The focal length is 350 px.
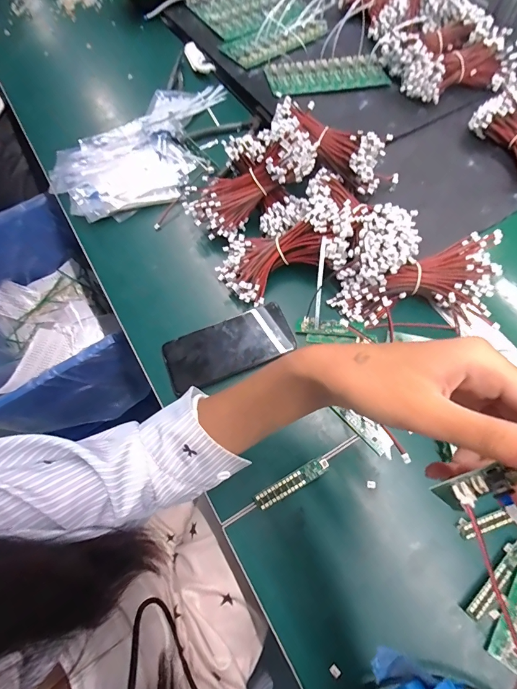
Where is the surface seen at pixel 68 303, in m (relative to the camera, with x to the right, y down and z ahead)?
(-0.436, -0.095, 0.799)

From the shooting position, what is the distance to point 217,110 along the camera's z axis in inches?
23.21

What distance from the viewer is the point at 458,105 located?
21.49 inches

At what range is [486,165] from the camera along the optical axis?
1.672 ft

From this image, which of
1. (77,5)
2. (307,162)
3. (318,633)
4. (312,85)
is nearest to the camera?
(318,633)

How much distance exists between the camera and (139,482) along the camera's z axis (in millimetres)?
282

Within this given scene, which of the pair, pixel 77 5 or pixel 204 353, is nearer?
pixel 204 353

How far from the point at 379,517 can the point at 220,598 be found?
0.724ft

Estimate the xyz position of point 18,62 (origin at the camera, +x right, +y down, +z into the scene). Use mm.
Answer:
(-502, -590, 728)

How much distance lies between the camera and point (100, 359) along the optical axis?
61.7 centimetres

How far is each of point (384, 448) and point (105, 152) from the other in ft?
1.891

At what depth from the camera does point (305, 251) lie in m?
0.427

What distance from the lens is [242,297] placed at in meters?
0.438

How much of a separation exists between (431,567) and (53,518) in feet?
1.072

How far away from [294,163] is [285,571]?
462 millimetres

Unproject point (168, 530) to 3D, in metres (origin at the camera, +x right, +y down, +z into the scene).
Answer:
(-0.125, 0.258, 0.483)

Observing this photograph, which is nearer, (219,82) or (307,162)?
(307,162)

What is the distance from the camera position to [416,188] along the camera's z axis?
493 millimetres

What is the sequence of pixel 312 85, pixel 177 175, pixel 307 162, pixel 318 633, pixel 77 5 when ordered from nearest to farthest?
pixel 318 633, pixel 307 162, pixel 177 175, pixel 312 85, pixel 77 5

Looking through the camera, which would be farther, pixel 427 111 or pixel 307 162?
pixel 427 111

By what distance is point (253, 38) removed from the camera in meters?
0.610

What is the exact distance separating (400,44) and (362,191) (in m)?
0.275

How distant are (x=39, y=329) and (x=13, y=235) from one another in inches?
7.83
